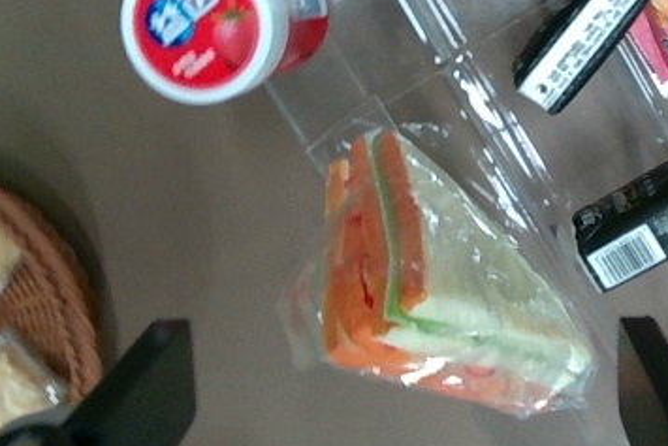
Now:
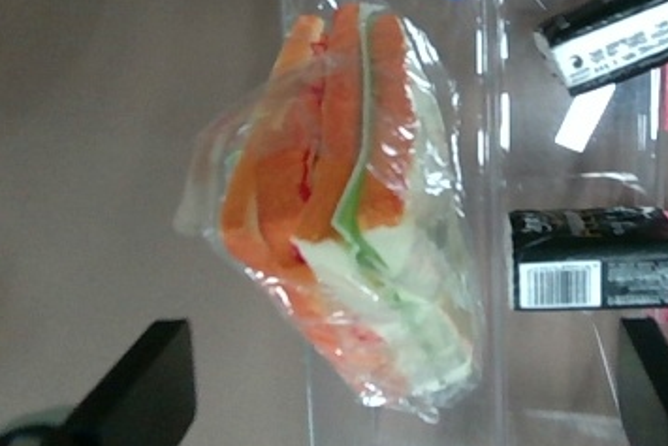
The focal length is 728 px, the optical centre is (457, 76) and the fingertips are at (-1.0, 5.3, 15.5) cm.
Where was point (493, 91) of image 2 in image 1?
[510, 129]
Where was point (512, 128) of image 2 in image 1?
[540, 150]
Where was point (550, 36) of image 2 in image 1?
[514, 79]
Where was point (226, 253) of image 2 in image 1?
[341, 366]
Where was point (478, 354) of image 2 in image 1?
[585, 340]
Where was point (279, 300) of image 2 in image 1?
[397, 379]
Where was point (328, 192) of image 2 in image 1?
[381, 295]
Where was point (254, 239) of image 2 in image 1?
[352, 350]
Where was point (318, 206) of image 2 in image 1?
[379, 306]
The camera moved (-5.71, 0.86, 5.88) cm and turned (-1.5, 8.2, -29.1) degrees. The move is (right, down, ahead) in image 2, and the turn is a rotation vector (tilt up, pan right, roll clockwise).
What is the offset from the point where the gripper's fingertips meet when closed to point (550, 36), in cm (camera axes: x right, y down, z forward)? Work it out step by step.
In image 1: (514, 79)
Lens distortion: small
Corrected for the turn = (514, 79) rotated by (1.5, -8.2, 29.1) degrees = (410, 62)
Disparity in x = 410 − 550 = -140 px
Pixels from centre = 410 − 457 = -47 px
Depth = (focal length × move right − pixels from centre × move ahead) ÷ disparity = (728 × (-5.71) − (-47) × 5.88) ÷ (-140) = (-4156.88 − (-276.36)) ÷ (-140) = -3880.52 ÷ (-140) = 27.7 cm
Right of the camera = (x − centre x) × depth ÷ focal length = (550 − 457) × 27.7 ÷ 728 = 3.5 cm
Down from the camera = (y − centre y) × depth ÷ focal length = (36 − 76) × 27.7 ÷ 728 = -1.5 cm
Offset = (right, down, depth) − fingertips = (3.5, -1.5, 27.7) − (-1.0, 5.3, 15.5) = (4.5, -6.8, 12.2) cm
Between the fingers? no
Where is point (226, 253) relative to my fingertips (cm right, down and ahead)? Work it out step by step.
In image 1: (341, 366)
Lens distortion: small
Corrected for the turn = (341, 366) rotated by (1.5, -8.2, 29.1) degrees = (108, 235)
Disparity in x = 108 − 226 = -118 px
Pixels from centre = 108 − 457 = -349 px
Depth = (focal length × move right − pixels from centre × move ahead) ÷ disparity = (728 × (-5.71) − (-349) × 5.88) ÷ (-118) = (-4156.88 − (-2052.12)) ÷ (-118) = -2104.76 ÷ (-118) = 17.8 cm
Right of the camera = (x − centre x) × depth ÷ focal length = (226 − 457) × 17.8 ÷ 728 = -5.6 cm
Down from the camera = (y − centre y) × depth ÷ focal length = (253 − 76) × 17.8 ÷ 728 = 4.3 cm
Offset = (right, down, depth) − fingertips = (-5.6, 4.3, 17.8) − (-1.0, 5.3, 15.5) = (-4.6, -1.0, 2.3) cm
Between the fingers? no
